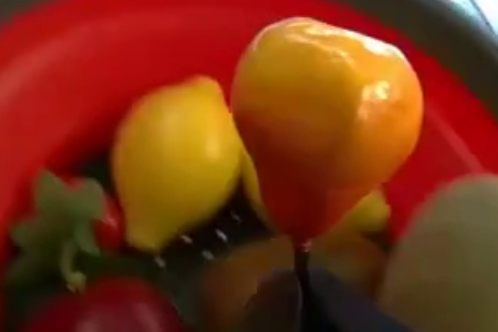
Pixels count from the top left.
A tray lid slides in from the camera's right side. Which is hidden last: the lemon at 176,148 or the orange fruit at 325,86? the lemon
If this photo were rotated a full 360 degrees, would the lemon end up to the right or left of the orange fruit at 325,86? left
Which statement about distance from the camera is false: the orange fruit at 325,86 is nearer or the lemon is nearer? the lemon is nearer
If the camera's far clipping plane were pulled steadily inward, which of the orange fruit at 325,86 or the lemon would get clipped first? the lemon
If the photo is rotated 90 degrees clockwise, which ends up farther left: the tan kiwi-like fruit at 495,284 or the lemon? the tan kiwi-like fruit
